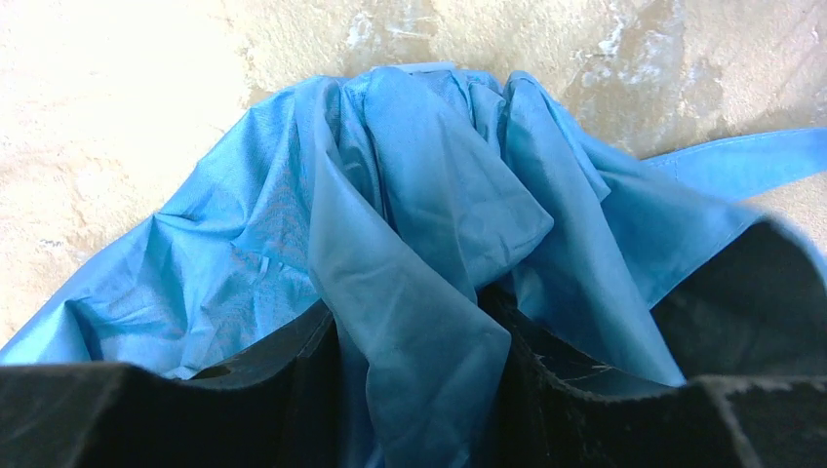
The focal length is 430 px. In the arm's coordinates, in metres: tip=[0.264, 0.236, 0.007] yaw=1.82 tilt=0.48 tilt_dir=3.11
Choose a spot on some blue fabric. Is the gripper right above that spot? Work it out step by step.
Blue fabric: at (397, 187)
Spot straight below the gripper: (416, 314)
Error right in the image ~ -0.009 m
Error up in the image ~ 0.052 m
Image right, in the arm's axes = (cos(yaw), sin(yaw)) = (cos(1.82), sin(1.82)) = (-0.247, 0.969)
Image up, in the arm's axes = (-sin(yaw), cos(yaw)) = (-0.969, -0.247)
Move = error right * image right + error up * image up = -0.009 * (-0.247, 0.969) + 0.052 * (-0.969, -0.247) = (-0.048, -0.022) m
New position = tip + move = (0.264, 0.236) + (-0.048, -0.022) = (0.216, 0.214) m
Length of the move = sqrt((-0.048)**2 + (-0.022)**2) = 0.053 m
Lined up (within 0.02 m)? 0.053 >= 0.02, so no
